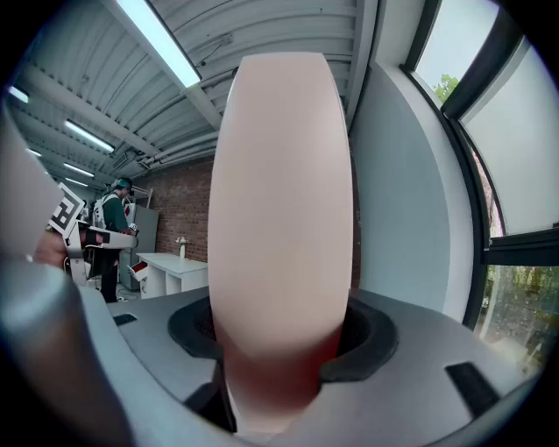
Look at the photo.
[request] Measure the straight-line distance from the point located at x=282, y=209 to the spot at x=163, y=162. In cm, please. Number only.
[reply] 333
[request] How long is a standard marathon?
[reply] A standard marathon is 42.195 kilometres long, or about 26.2 miles.
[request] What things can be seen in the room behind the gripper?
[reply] Ceiling lights, a person, a white cabinet, a brick wall, windows
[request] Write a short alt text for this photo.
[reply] A wrist-level fisheye view of a gripper with a tall pale object in front of it, in a bright room with large windows.
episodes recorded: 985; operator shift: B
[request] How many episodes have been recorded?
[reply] 985 episodes
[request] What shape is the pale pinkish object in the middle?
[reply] Tall and elongated, with rounded corners
